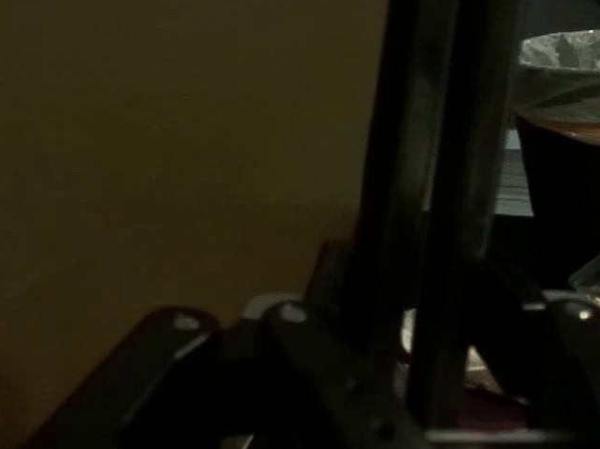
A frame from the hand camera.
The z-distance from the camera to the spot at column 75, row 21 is 37.8 centimetres.
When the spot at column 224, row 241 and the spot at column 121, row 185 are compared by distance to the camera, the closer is the spot at column 121, row 185.
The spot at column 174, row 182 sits 49.3 centimetres from the camera.
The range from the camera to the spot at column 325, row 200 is 79.7 centimetres.
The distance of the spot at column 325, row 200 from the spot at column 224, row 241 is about 24.0 centimetres.
